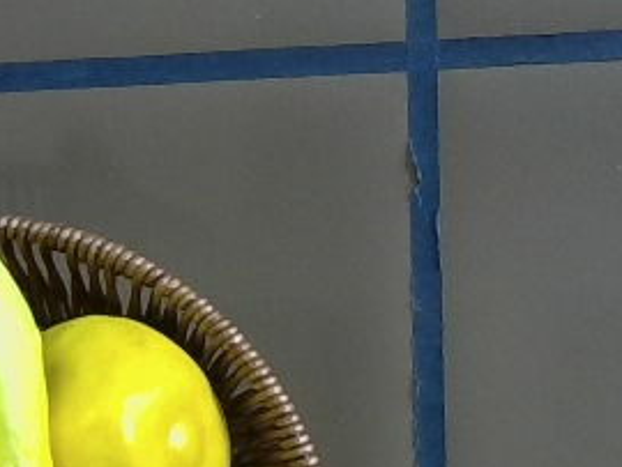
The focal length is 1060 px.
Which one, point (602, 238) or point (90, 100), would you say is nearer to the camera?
point (602, 238)

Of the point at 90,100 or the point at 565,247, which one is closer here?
the point at 565,247

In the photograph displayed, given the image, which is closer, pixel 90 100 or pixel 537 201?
pixel 537 201

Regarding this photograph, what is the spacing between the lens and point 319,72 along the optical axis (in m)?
0.364

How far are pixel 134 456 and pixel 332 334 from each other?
91 millimetres

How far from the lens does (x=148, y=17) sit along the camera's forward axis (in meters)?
0.374

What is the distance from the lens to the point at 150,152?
37.2 centimetres

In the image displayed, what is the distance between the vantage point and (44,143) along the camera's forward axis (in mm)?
379

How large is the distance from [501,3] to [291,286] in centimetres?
11.8

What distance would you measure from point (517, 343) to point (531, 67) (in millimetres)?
92

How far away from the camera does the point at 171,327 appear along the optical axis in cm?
33.0

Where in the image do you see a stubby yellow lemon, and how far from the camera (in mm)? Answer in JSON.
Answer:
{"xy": [132, 445], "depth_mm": 292}

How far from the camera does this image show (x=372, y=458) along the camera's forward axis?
13.98 inches

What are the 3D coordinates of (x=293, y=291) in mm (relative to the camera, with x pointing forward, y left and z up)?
(362, 6, -20)

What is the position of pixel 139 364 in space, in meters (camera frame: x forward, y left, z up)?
(0.301, 0.048, -0.037)

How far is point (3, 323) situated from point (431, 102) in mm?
162

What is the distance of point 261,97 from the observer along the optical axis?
36.7 cm

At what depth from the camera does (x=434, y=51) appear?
1.174ft
